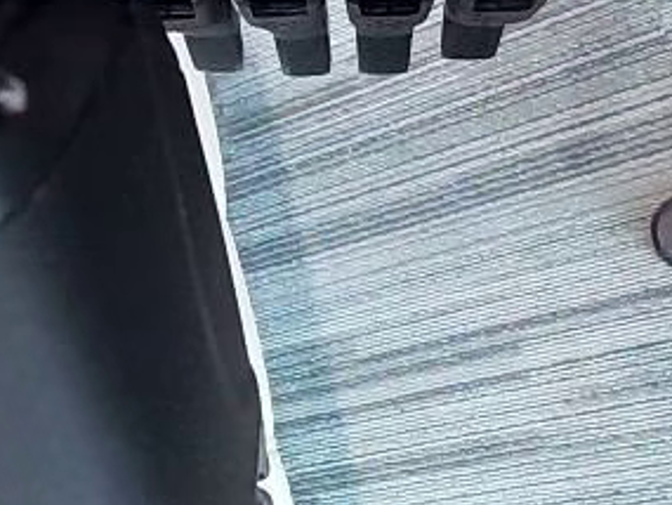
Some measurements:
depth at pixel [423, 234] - 0.637 m.
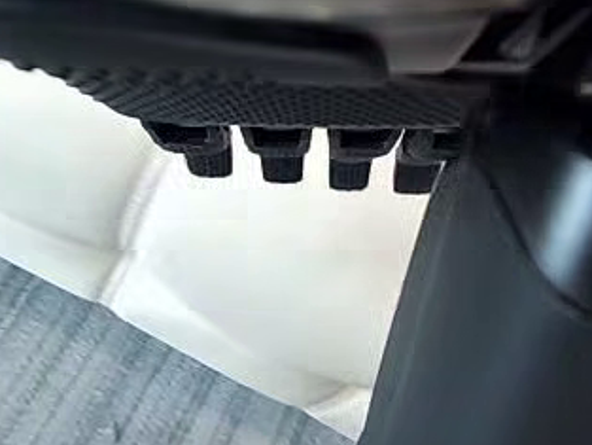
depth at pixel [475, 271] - 0.058 m.
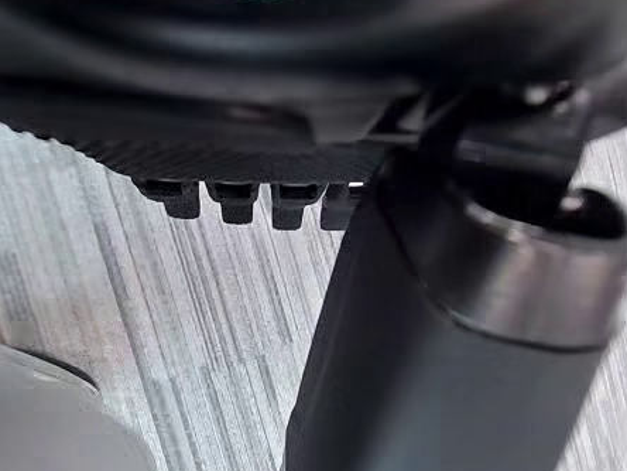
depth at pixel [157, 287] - 0.582 m.
